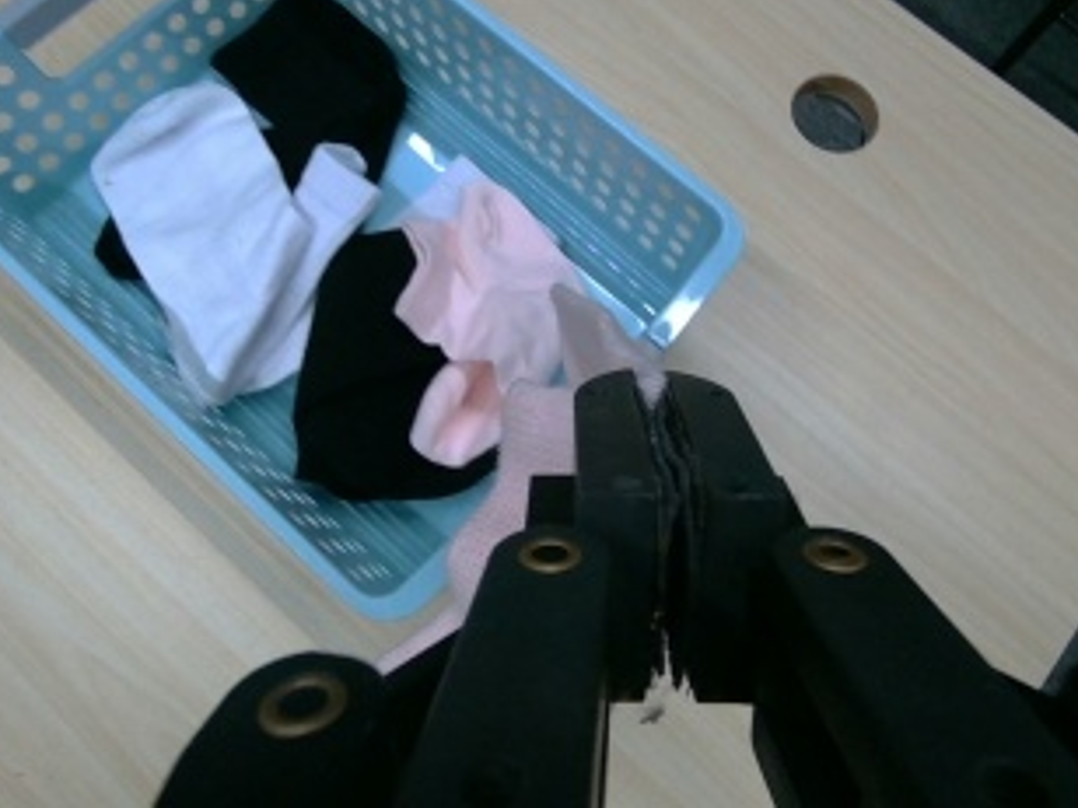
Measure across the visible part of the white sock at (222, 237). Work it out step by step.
Actual size ≈ 11.6 cm
Opposite edges: (140, 275), (363, 173)
Apparent size = sqrt((363 - 140)^2 + (275 - 173)^2) = 245 px
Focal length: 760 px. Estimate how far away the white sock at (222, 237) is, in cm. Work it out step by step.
Distance = focal length * actual size / apparent size = 760 * 11.6 / 245 = 36.0 cm
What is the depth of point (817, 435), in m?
0.375
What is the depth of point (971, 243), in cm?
40.5
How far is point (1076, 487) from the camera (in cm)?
37.5
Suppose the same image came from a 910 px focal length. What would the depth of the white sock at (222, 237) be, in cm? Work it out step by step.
Distance = focal length * actual size / apparent size = 910 * 11.6 / 245 = 43.1 cm
